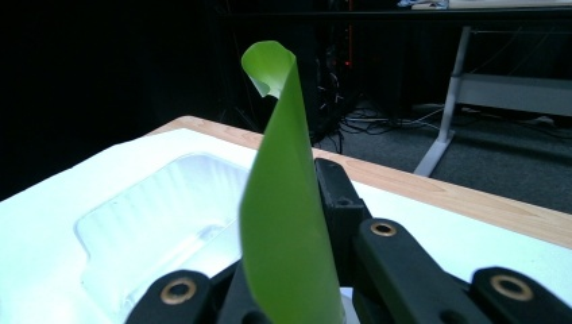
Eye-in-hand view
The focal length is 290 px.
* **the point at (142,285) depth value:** 0.9 feet
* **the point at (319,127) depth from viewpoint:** 5.6 feet
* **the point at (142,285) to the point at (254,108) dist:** 4.6 feet
